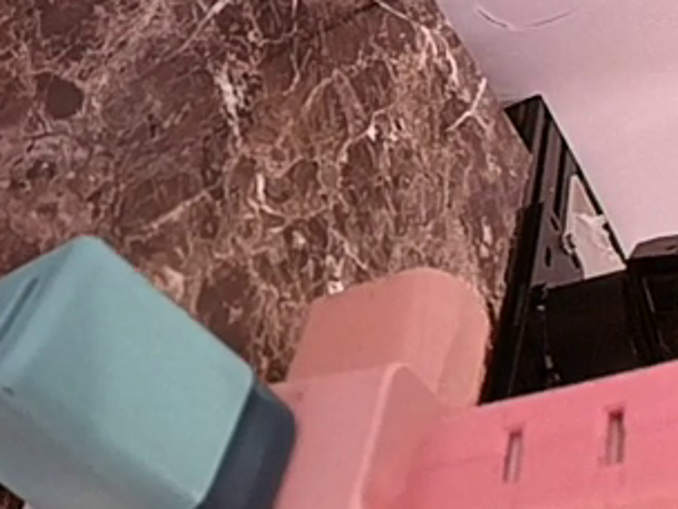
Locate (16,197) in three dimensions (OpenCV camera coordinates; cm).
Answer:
(-8.9, -1.6, 19.9)

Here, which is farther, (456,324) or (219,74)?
(219,74)

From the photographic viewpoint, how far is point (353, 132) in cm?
34.6

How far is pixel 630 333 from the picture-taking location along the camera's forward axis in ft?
1.26

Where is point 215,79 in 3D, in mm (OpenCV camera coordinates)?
(-45, -66, 280)

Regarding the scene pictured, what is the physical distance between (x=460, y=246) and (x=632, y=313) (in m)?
0.10

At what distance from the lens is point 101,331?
3.55 inches

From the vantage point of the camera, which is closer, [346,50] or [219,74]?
[219,74]

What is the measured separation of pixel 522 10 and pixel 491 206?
18.5cm

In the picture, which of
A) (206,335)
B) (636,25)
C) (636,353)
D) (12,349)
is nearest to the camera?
(12,349)

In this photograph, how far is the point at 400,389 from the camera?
111 millimetres

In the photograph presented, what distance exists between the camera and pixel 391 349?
0.490 feet

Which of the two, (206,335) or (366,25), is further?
(366,25)

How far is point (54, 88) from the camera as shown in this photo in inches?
8.59

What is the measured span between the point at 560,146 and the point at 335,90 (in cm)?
30.3

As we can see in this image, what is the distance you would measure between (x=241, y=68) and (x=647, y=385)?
9.50 inches

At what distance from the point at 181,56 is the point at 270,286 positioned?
3.52 inches

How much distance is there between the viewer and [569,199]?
0.56 m

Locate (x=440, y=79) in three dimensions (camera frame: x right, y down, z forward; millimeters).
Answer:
(60, -102, 438)

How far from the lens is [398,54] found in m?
0.41

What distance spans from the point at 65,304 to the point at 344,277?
226mm

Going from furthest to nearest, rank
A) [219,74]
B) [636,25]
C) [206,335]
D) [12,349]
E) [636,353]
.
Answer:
[636,25], [636,353], [219,74], [206,335], [12,349]

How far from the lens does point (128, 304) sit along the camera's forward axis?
9.4 centimetres
